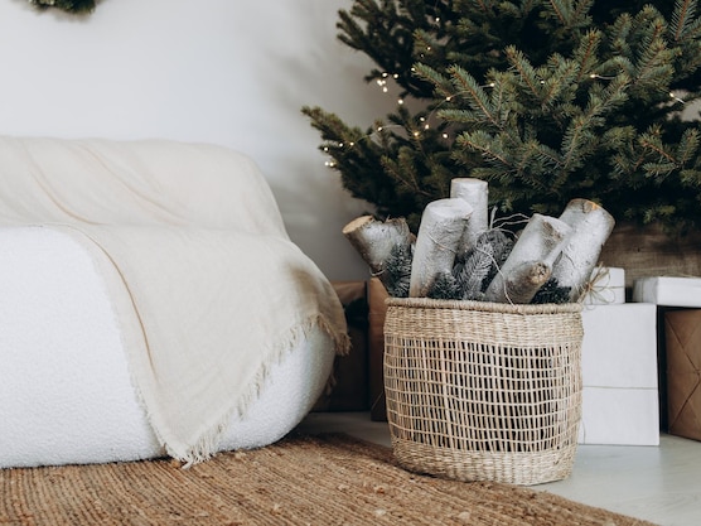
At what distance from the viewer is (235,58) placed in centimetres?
224

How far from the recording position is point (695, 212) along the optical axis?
1576mm

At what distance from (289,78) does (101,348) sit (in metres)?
1.29

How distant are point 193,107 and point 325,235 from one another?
20.9 inches

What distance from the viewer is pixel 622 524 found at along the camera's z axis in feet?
3.11

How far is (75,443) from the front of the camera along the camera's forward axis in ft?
4.13

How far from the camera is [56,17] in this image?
80.5 inches

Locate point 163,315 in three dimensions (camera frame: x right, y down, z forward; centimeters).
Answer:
(-32, 9, 130)

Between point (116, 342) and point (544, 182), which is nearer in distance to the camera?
point (116, 342)

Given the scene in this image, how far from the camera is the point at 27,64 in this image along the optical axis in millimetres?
2008

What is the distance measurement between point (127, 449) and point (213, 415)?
15cm

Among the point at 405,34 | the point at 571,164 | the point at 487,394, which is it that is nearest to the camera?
the point at 487,394

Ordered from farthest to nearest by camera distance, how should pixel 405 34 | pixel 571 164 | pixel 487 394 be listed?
pixel 405 34, pixel 571 164, pixel 487 394

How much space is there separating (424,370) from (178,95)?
129 cm

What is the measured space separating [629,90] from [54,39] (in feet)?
4.82

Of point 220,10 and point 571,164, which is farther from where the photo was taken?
point 220,10

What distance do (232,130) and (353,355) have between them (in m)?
0.74

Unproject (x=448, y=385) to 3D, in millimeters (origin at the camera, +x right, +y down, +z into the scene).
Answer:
(153, 192, 1201)

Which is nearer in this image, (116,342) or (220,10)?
(116,342)

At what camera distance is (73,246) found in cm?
124

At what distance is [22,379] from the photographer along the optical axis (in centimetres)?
121

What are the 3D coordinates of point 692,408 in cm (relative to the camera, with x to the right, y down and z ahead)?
(71, 30, 159)

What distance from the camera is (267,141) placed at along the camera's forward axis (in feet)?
7.41
